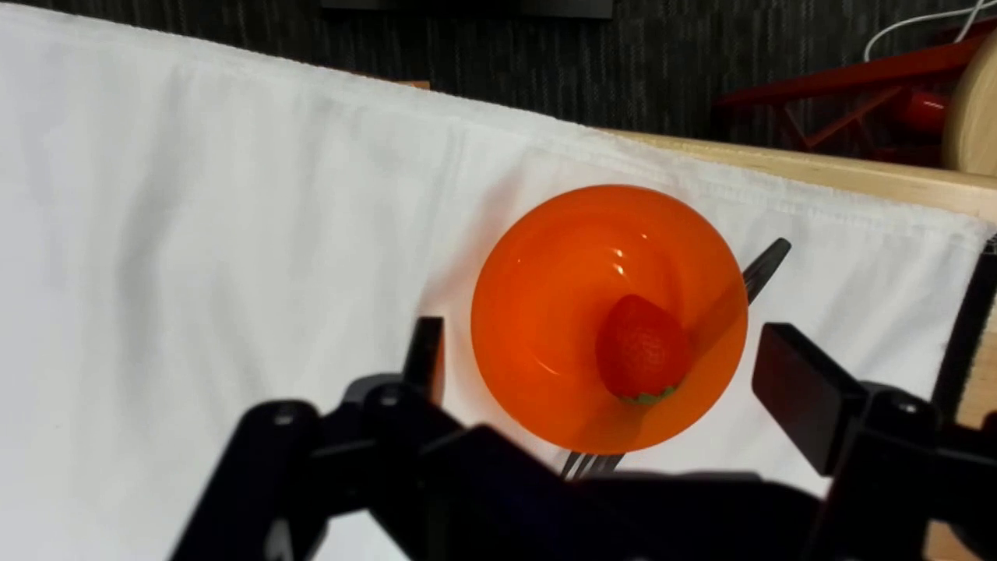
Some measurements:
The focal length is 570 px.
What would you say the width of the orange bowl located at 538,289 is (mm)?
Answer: 121
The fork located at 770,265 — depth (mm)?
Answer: 288
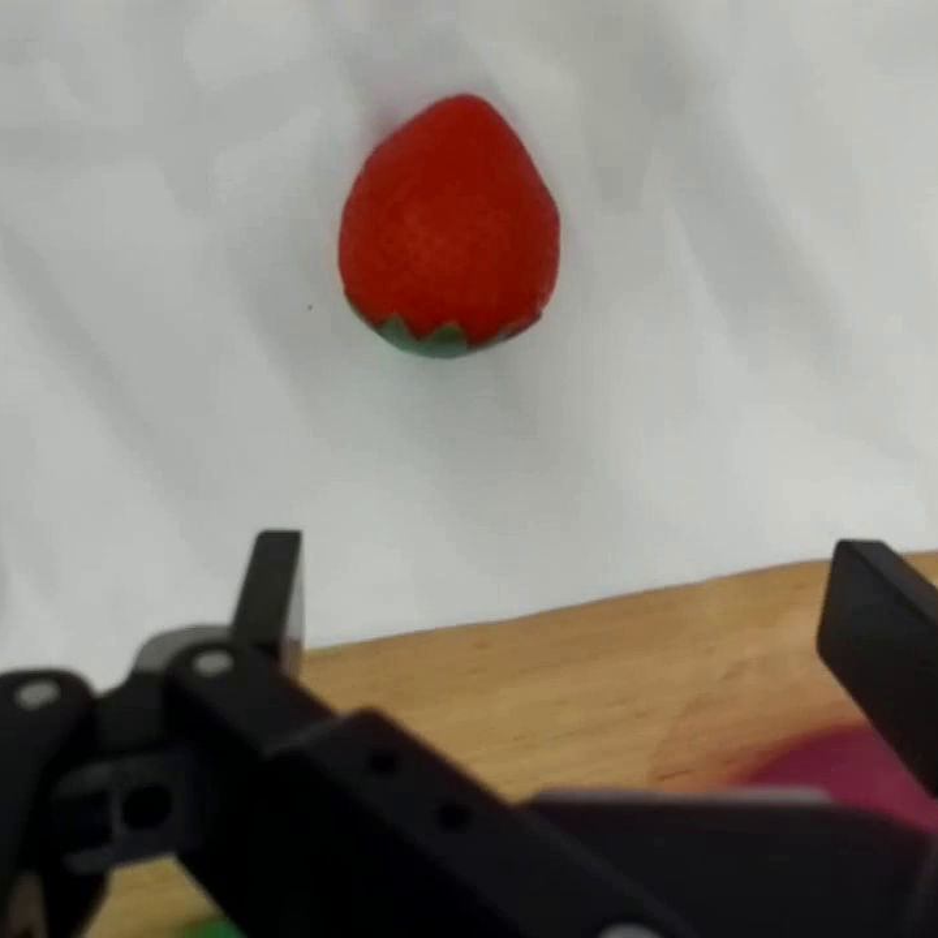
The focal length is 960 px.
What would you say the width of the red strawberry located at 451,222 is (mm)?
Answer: 45
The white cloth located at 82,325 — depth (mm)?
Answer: 223
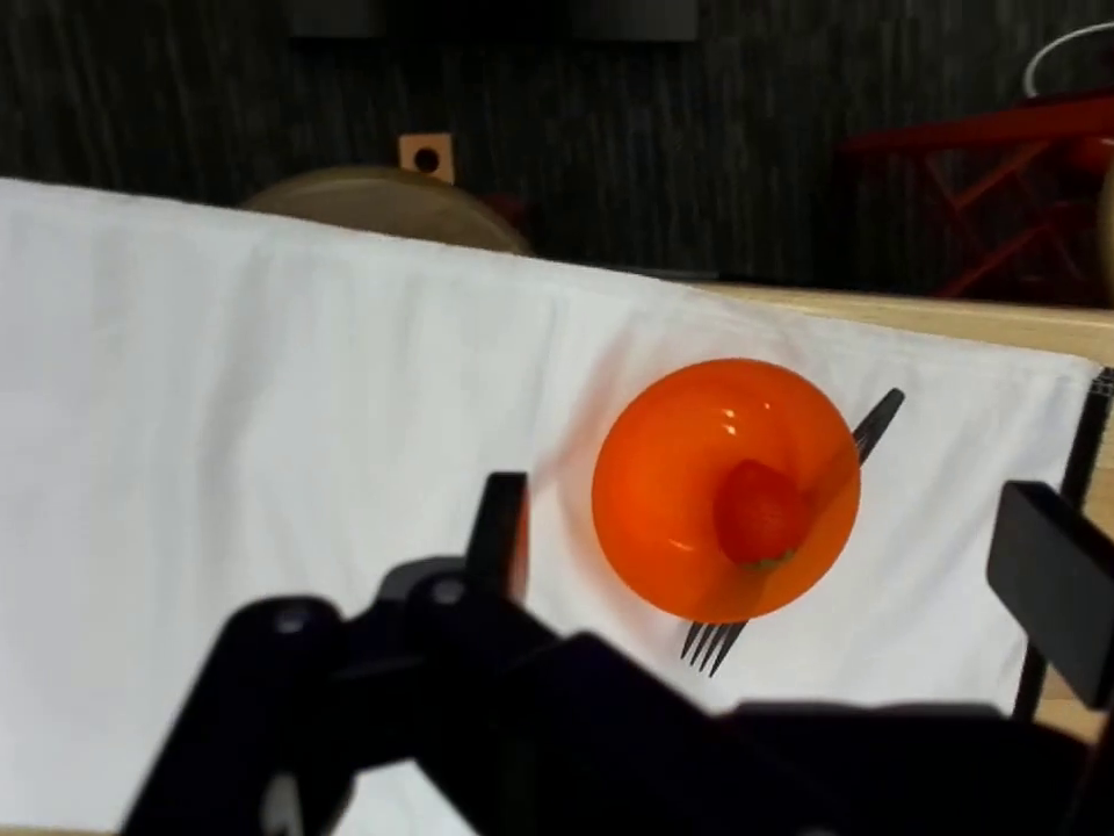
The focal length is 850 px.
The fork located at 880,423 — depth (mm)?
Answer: 417
